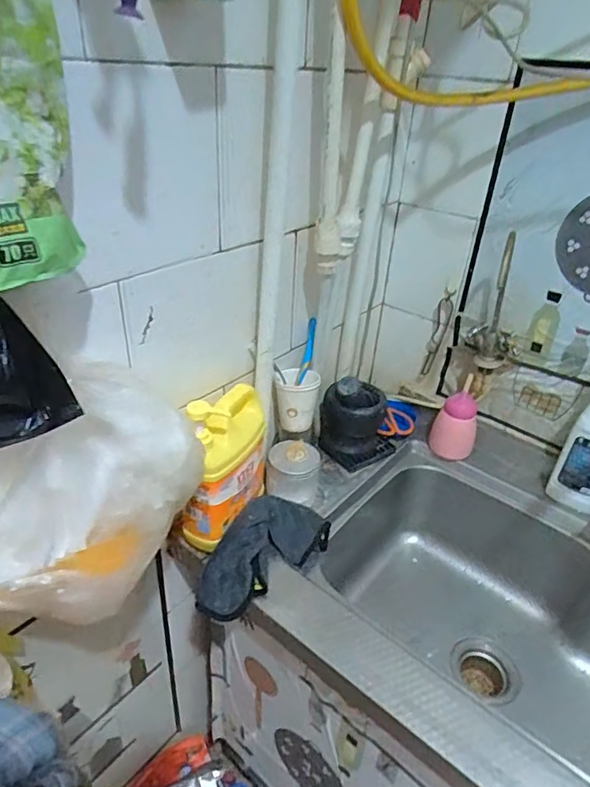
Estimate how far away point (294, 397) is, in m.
0.82
